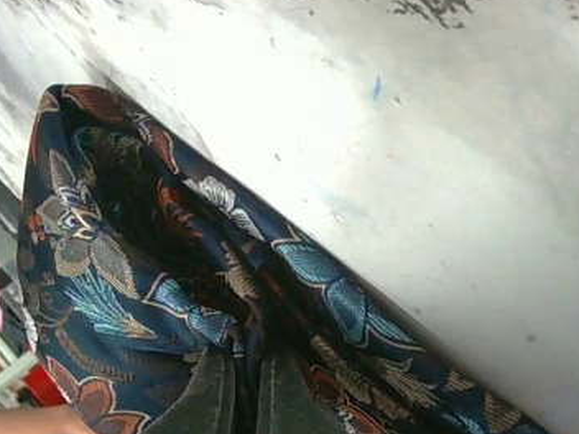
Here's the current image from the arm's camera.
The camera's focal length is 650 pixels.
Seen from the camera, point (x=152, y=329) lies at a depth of 0.134 meters.
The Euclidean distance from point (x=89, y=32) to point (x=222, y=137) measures 0.043 meters.
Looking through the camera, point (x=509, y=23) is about 0.065 meters away.
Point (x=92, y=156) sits 0.144 meters from the camera.
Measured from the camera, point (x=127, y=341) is 0.138 meters away.
